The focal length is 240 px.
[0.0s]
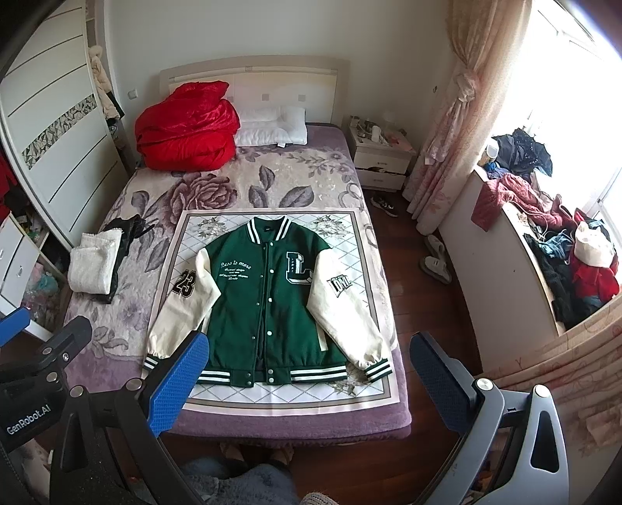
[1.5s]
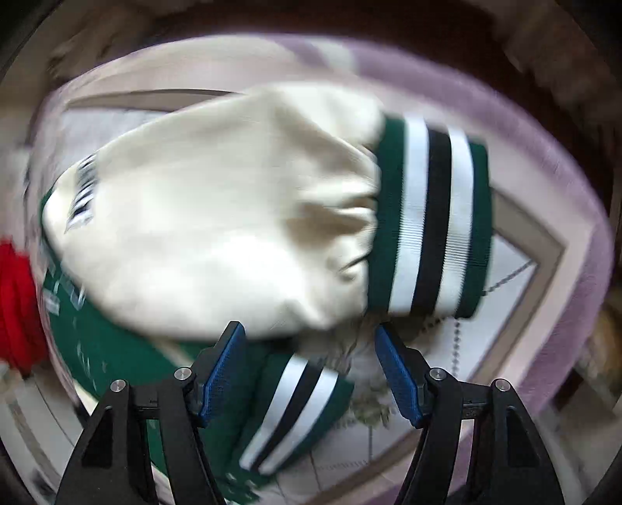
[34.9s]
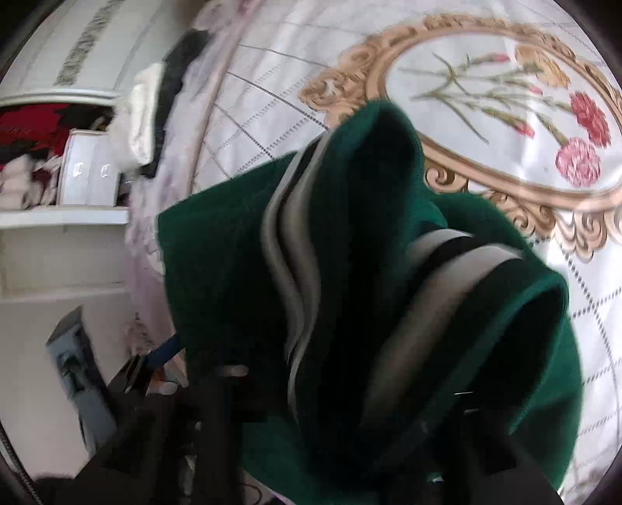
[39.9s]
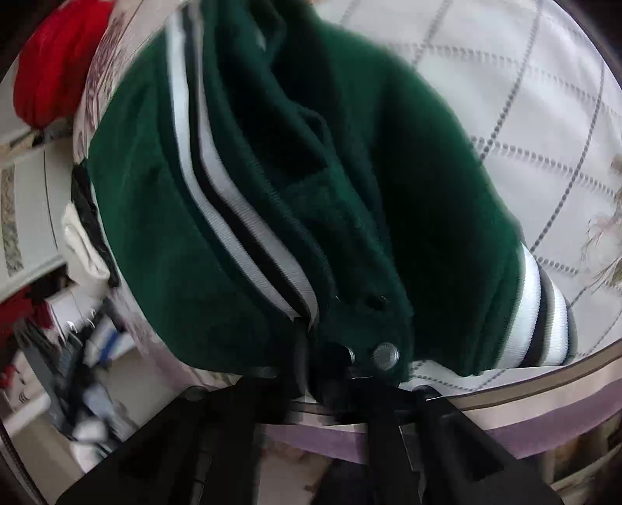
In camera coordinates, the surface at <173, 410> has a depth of 6cm.
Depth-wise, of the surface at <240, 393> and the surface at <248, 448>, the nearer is the surface at <248, 448>.
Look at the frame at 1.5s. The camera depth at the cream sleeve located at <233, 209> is 12cm.
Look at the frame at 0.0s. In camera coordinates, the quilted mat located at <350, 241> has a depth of 106cm.
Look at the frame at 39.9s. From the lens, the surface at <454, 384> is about 16cm away.
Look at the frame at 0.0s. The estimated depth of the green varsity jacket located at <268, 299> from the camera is 84cm.
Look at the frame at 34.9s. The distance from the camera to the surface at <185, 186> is 28cm.
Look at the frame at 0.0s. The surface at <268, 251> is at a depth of 97cm.
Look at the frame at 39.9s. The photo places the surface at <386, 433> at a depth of 5cm.
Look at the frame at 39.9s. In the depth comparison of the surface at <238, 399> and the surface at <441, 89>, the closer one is the surface at <238, 399>.
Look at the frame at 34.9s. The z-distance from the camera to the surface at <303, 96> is 17cm.
